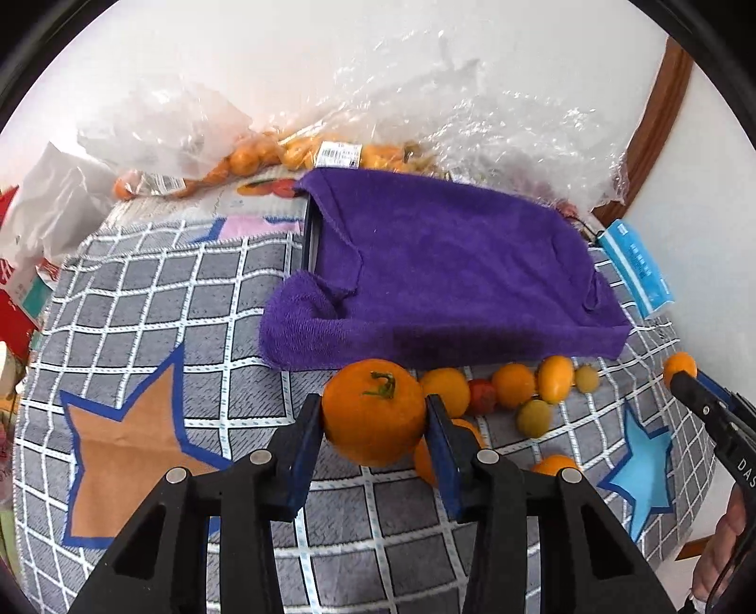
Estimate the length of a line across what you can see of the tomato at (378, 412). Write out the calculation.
True size ≈ 3.7 cm
Opposite edges: (324, 415), (426, 410)
Size in the image = √((426 - 324)² + (415 - 410)²) = 102 px
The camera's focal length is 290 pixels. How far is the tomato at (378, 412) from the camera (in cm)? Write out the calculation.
Distance = focal length · true size / size in the image = 290 · 3.7 / 102 = 10.5 cm
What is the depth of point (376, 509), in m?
0.14
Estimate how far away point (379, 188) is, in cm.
28.4
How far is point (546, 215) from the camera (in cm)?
32.1
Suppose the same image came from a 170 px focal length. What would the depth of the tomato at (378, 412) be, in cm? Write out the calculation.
Distance = focal length · true size / size in the image = 170 · 3.7 / 102 = 6.2 cm
